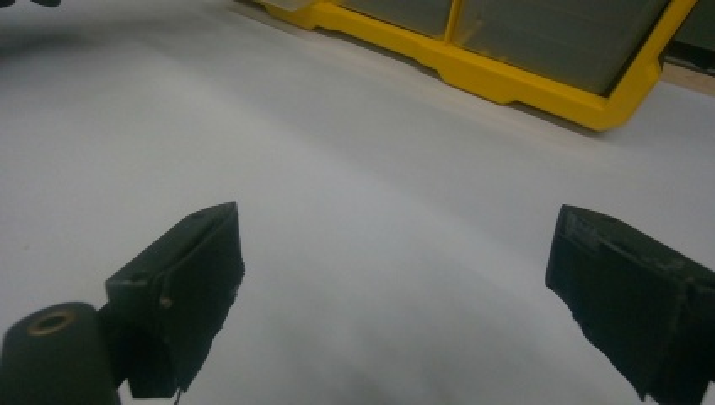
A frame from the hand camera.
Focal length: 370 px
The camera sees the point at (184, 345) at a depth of 2.7 inches.
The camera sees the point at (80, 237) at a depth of 7.1 inches.
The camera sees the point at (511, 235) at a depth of 7.7 inches.
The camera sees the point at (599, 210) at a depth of 8.3 inches.
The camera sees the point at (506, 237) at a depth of 7.6 inches.
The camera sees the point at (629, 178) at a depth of 9.0 inches.
